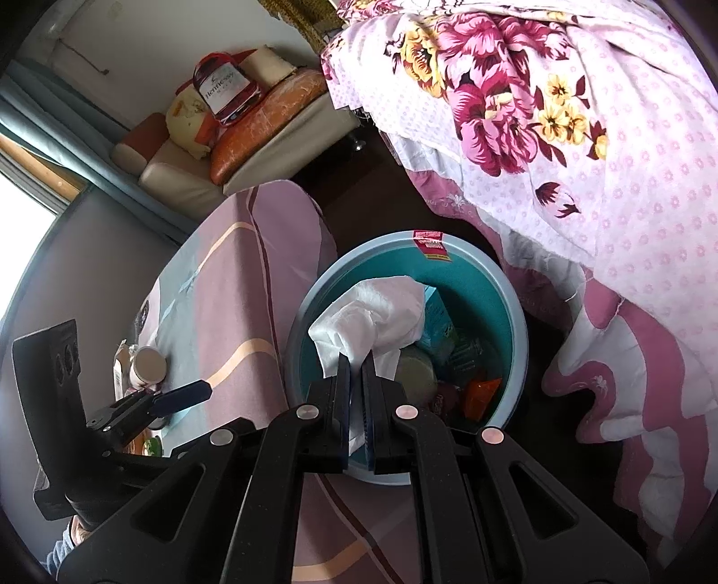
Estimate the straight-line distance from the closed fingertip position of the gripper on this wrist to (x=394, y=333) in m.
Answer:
0.024

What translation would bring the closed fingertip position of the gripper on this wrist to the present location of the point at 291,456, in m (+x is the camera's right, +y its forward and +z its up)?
(-0.017, -0.071, -0.004)

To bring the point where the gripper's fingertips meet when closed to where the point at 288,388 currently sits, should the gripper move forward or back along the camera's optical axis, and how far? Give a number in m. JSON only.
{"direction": "forward", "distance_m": 0.130}

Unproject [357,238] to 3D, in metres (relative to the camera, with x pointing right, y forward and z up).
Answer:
(0.011, 1.003, 0.190)

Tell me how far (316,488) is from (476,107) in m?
0.346

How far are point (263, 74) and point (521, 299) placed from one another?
4.762 ft

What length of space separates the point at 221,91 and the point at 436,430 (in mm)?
1484

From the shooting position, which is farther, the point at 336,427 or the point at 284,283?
the point at 284,283

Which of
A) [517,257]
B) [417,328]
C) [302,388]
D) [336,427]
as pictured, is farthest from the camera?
[517,257]

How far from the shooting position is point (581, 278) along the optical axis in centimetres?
20.2

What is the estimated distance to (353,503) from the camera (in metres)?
0.195

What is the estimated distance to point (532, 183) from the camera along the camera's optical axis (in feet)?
0.545

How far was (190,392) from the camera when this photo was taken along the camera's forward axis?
0.188 m

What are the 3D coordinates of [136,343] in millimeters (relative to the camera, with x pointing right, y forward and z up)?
(-507, 482, -125)

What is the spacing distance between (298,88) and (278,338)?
3.460ft

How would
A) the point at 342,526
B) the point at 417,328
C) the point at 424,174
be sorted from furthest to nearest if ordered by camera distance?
the point at 424,174, the point at 342,526, the point at 417,328

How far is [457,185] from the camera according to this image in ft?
1.470

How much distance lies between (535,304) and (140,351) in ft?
1.975

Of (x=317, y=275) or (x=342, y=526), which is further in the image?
(x=317, y=275)

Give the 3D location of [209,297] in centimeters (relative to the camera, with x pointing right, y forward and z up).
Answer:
(-18.9, 32.3, -1.0)

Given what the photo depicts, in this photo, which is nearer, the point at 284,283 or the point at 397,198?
the point at 284,283

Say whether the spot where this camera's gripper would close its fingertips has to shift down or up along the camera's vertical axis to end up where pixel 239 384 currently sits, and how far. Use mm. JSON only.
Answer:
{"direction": "down", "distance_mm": 51}

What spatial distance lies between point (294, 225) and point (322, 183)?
2.695ft

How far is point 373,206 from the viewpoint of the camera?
1020 mm

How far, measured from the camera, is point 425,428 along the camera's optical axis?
0.068 m

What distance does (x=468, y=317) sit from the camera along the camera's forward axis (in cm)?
34.1

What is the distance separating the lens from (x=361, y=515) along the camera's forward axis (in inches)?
7.32
